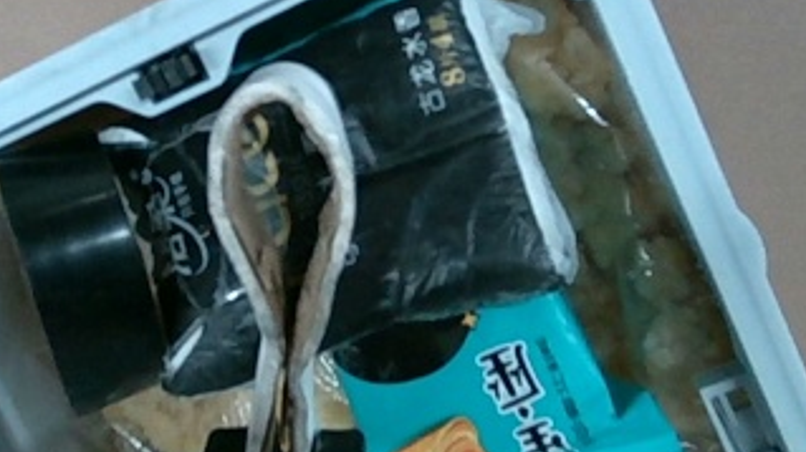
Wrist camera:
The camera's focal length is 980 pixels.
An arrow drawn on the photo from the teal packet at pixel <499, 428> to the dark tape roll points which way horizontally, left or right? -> Left.
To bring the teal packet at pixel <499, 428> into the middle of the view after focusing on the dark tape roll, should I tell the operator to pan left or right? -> Right.
